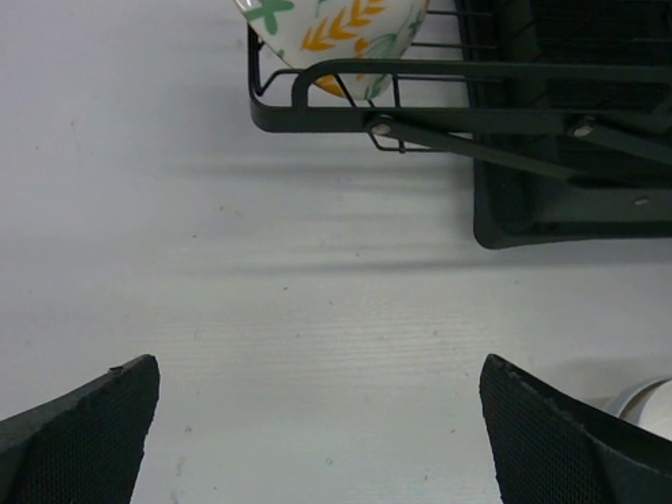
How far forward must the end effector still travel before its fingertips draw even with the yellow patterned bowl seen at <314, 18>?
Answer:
14.6 cm
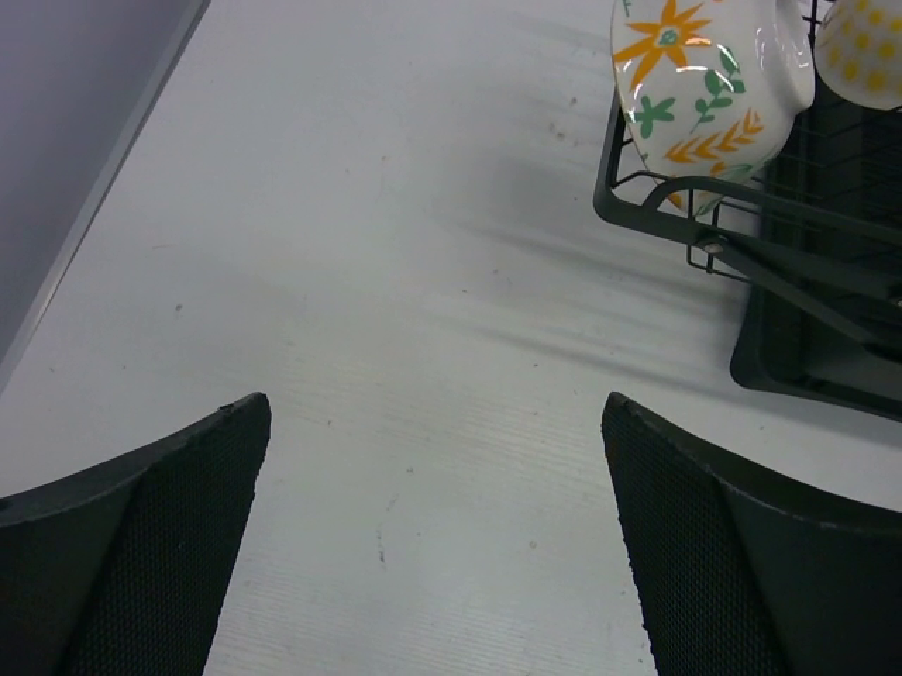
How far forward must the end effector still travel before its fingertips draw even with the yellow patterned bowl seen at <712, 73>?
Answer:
14.9 cm
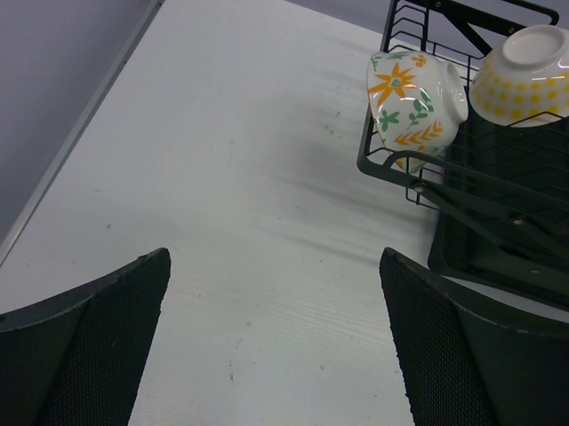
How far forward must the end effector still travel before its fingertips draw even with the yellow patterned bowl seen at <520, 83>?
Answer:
24.7 cm
